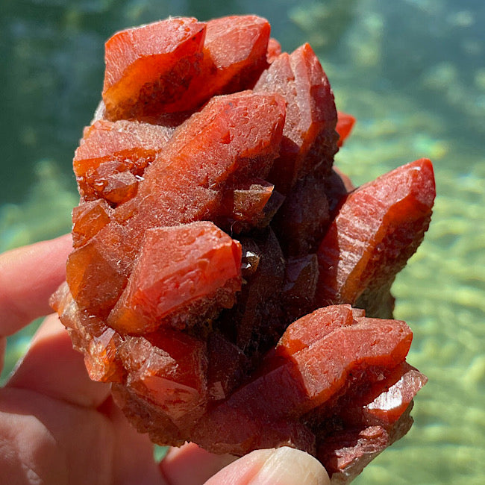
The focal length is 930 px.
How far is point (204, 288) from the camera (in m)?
0.160
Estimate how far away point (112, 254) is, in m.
0.166
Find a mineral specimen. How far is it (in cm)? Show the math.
Location: (239, 251)
Edges: (157, 23), (336, 482)
Size in pixels = sqrt((336 - 157)^2 + (482 - 23)^2) = 493 px
Real size ≈ 9.2 cm
Distance from the camera = focal length * real size / size in pixels = 930 * 9.2 / 493 = 17.4 cm
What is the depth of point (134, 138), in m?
0.175
